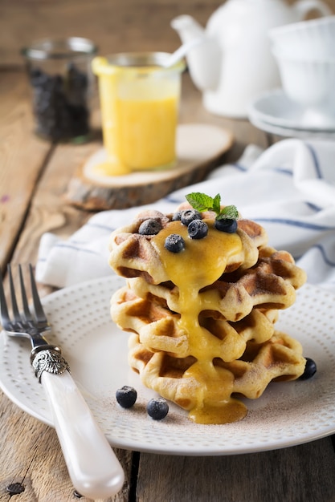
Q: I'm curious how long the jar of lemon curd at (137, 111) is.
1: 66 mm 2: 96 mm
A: 2
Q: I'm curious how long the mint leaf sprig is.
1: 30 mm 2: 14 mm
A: 1
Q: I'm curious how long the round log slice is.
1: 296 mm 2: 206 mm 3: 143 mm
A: 3
